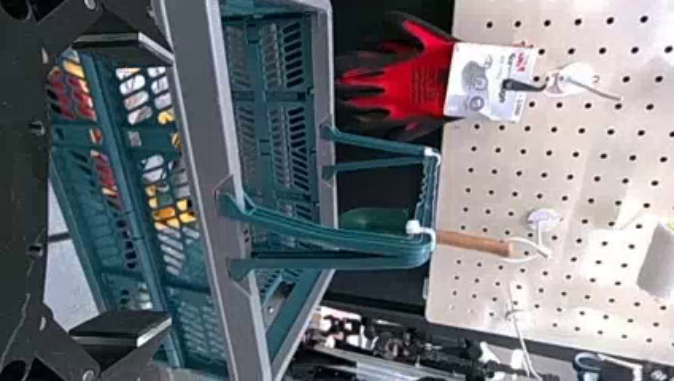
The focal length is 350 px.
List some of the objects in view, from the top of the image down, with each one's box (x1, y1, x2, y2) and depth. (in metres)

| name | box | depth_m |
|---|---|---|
| white pegboard | [426, 0, 674, 364] | 0.407 |
| teal plastic shopping basket | [48, 5, 439, 375] | 0.218 |
| red and black glove | [335, 13, 456, 141] | 0.382 |

